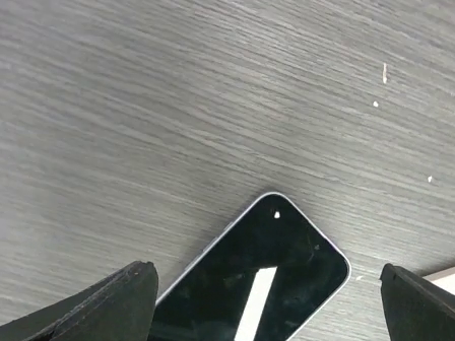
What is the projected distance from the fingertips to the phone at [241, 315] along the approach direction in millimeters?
22
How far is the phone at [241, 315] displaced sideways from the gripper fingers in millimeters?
left by 17
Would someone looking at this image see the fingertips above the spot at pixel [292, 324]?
yes
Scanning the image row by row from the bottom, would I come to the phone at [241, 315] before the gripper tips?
yes
